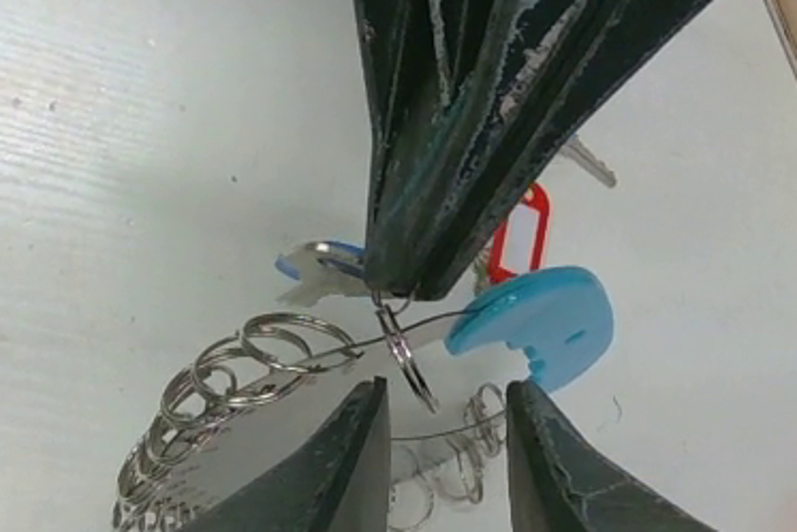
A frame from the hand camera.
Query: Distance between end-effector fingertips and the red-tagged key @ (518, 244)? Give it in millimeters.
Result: 195
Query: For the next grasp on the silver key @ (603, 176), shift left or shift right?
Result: right
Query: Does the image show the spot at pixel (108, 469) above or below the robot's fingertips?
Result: Below
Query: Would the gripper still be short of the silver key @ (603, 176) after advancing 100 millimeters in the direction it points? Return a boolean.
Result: True
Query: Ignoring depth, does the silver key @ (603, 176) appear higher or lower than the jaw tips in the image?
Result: Higher
